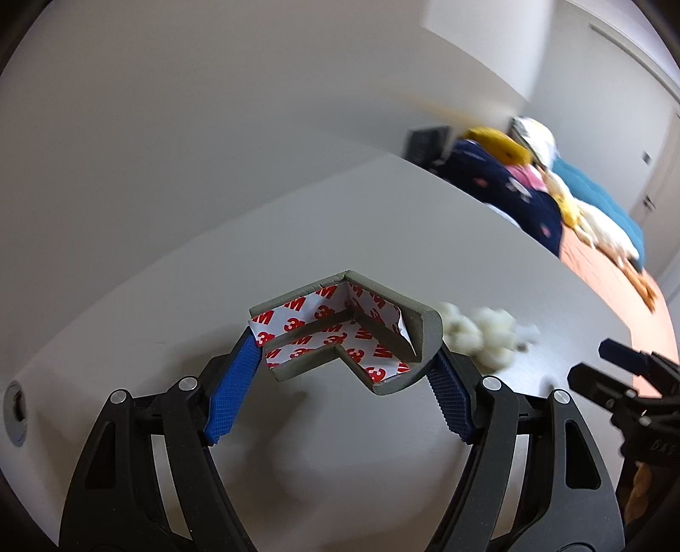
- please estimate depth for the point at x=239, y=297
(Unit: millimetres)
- Estimated at 182 mm.
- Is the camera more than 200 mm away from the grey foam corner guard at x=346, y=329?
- no
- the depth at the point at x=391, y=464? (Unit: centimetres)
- The point at x=391, y=464 sits about 12 cm away.
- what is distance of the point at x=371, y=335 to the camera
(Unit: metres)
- Around 0.10 m.
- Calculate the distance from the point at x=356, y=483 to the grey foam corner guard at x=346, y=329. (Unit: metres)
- Around 0.09 m, point to point.
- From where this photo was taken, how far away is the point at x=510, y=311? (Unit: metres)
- That's 0.20 m.
